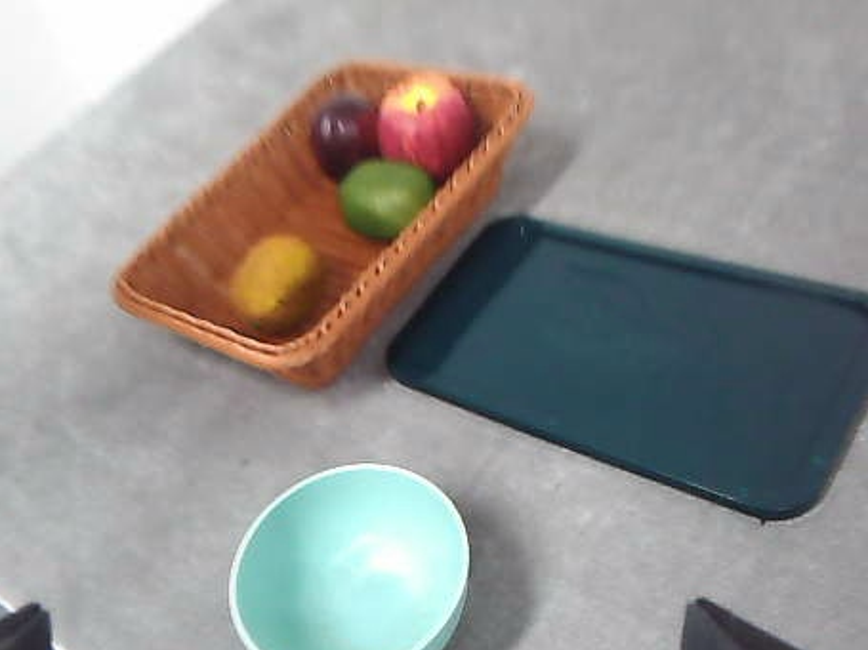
The span of the dark green tray along its longest direction is 27 centimeters.
In the comparison between the dark green tray and the wicker basket, the closer to the camera is the dark green tray.
In this photo, of the dark purple fruit near <346, 134> and the mint-green bowl, the one closer to the camera is the mint-green bowl.
The z-distance from the camera to the red apple is 60 centimeters.
